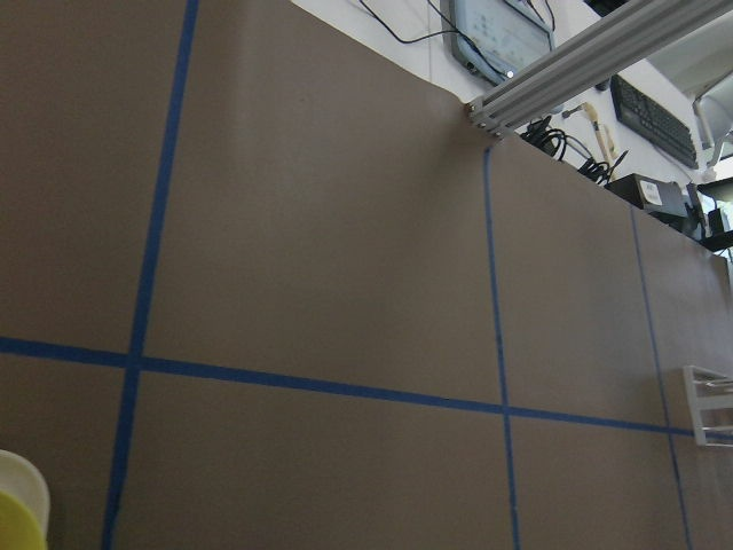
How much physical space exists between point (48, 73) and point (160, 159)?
95 mm

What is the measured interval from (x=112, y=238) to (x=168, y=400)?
4.86 inches

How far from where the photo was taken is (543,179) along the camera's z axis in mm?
789

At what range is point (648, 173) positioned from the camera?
4.350ft

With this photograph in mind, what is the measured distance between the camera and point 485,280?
639 mm

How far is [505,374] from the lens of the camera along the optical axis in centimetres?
61.7

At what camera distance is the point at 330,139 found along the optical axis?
54.2cm

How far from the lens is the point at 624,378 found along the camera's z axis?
0.78m

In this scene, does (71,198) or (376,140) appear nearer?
(71,198)

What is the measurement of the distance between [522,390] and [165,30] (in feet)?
1.72

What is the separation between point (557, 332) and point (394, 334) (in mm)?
286

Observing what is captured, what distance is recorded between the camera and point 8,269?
1.117 ft

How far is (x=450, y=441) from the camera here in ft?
1.76

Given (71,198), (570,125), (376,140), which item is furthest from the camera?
(570,125)

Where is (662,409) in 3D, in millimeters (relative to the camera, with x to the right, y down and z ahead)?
(459, 205, 826)

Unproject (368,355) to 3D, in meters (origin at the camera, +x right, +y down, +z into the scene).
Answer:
(0.001, 0.073, 0.500)

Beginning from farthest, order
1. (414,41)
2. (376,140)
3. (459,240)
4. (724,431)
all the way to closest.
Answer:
(724,431)
(414,41)
(459,240)
(376,140)

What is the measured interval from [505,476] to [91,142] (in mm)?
505

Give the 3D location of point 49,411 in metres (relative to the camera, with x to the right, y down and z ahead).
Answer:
(-0.200, 0.084, 0.334)

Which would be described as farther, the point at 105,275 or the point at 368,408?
the point at 368,408

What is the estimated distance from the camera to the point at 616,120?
1290mm

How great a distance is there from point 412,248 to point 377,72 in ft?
0.69

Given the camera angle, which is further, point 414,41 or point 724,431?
point 724,431
